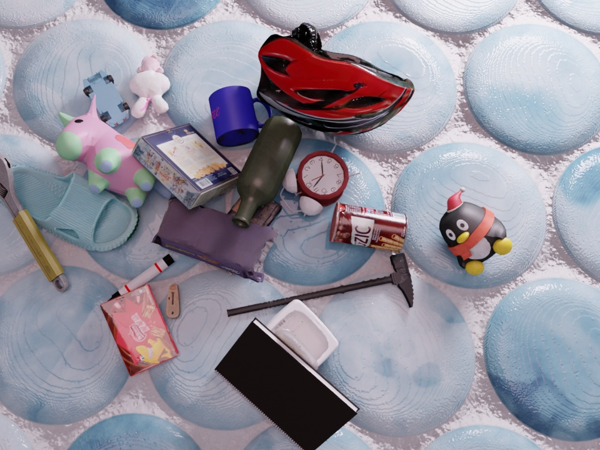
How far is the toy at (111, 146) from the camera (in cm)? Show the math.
Edges: (61, 112), (141, 206)
Physical span ≈ 21.9 cm
Span in pixels = √((141 − 61)² + (206 − 112)²) = 123 px
Focal length ≈ 570 px
Distance = focal length × physical span / span in pixels = 570 × 21.9 / 123 = 101.5 cm
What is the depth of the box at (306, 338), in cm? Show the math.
Edges: (280, 310), (328, 357)
Physical span ≈ 10.8 cm
Span in pixels = √((328 − 280)² + (357 − 310)²) = 67 px
Distance = focal length × physical span / span in pixels = 570 × 10.8 / 67 = 91.9 cm
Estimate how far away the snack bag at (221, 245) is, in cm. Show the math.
Edges: (161, 222), (267, 255)
Physical span ≈ 19.0 cm
Span in pixels = √((267 − 161)² + (255 − 222)²) = 111 px
Distance = focal length × physical span / span in pixels = 570 × 19.0 / 111 = 97.6 cm
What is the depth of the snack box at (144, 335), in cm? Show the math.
Edges: (124, 294), (155, 366)
Physical span ≈ 13.3 cm
Span in pixels = √((155 − 124)² + (366 − 294)²) = 78 px
Distance = focal length × physical span / span in pixels = 570 × 13.3 / 78 = 97.2 cm
